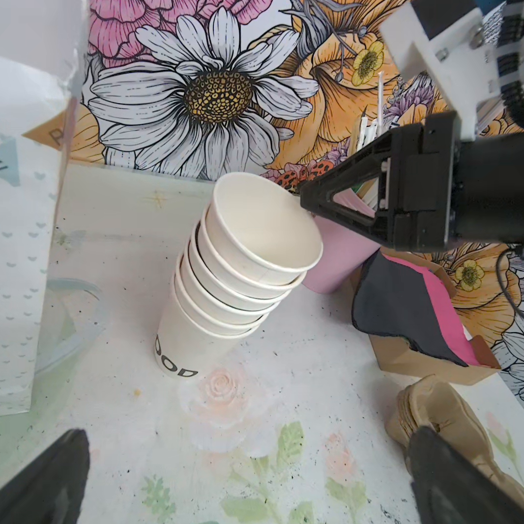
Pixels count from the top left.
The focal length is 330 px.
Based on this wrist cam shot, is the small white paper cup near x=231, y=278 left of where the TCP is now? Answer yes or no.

yes

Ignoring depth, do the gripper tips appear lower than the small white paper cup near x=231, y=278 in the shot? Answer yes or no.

yes

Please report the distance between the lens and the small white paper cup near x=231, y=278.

24.1 centimetres

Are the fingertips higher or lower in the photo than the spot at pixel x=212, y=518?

higher

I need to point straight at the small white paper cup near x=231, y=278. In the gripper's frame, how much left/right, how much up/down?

1.6 centimetres left, then 3.1 centimetres down

